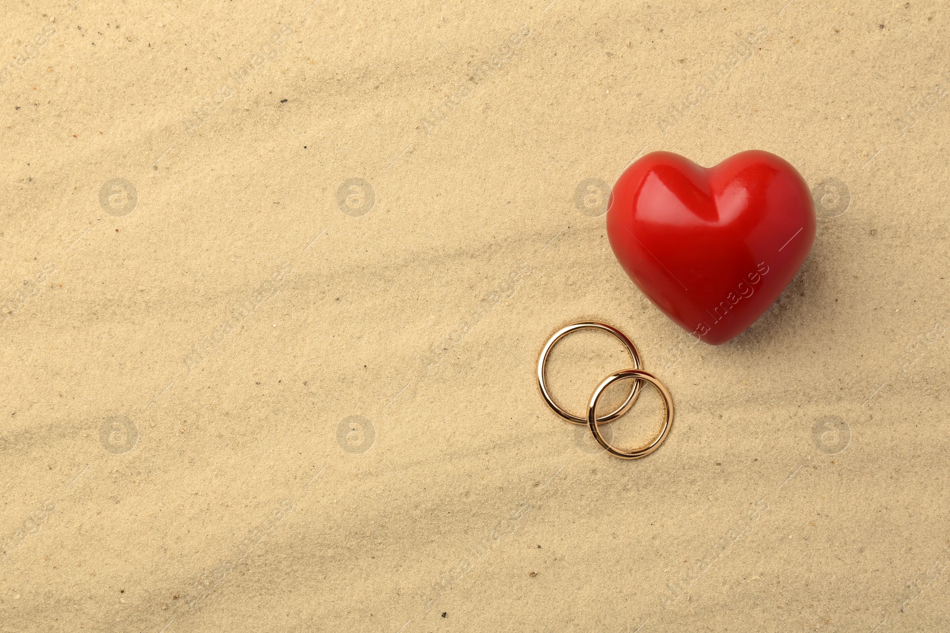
The range from the camera to the red heart @ <712, 237> is 195 mm.
The range from the camera to the gold ring @ <544, 371> is 218 mm.
From the lens, pixel <566, 145> is about 220 mm away.
From where the picture was taken, pixel <304, 32> is about 224 mm away.
